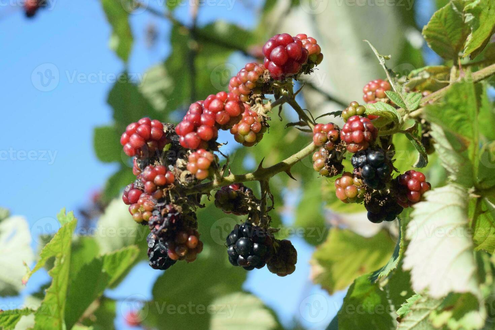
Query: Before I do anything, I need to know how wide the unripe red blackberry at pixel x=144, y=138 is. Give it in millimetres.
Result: 17
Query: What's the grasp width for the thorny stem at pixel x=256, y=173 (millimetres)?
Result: 4
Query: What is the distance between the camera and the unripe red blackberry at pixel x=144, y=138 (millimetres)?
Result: 261
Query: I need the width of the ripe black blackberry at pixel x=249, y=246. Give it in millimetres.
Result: 19
